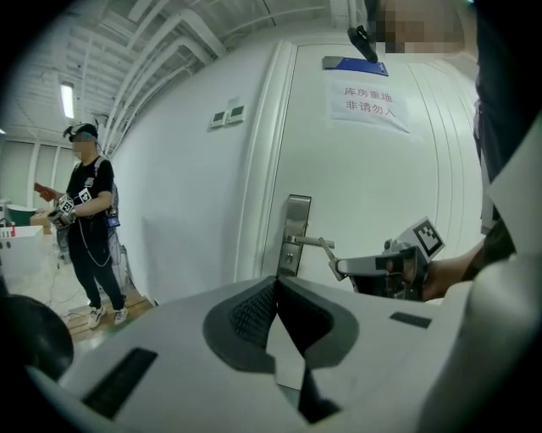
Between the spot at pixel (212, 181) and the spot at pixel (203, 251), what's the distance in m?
0.325 m
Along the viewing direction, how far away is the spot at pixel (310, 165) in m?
0.388 m
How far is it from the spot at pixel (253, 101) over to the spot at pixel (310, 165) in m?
0.403 m
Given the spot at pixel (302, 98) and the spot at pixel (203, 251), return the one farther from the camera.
the spot at pixel (203, 251)
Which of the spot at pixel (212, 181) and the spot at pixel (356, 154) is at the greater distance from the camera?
the spot at pixel (212, 181)
